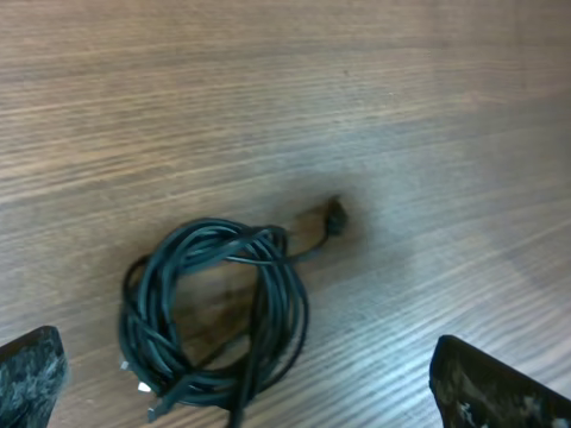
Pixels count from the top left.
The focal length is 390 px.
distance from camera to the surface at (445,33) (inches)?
Around 12.1in.

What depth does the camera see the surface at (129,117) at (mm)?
The camera is 190mm from the surface at (129,117).

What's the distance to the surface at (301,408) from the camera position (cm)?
The depth is 23.7cm.

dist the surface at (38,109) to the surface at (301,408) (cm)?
They're about 22.0cm apart.

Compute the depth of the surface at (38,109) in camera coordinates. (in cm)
It's roughly 17.0cm from the lens.

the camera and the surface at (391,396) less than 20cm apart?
No.

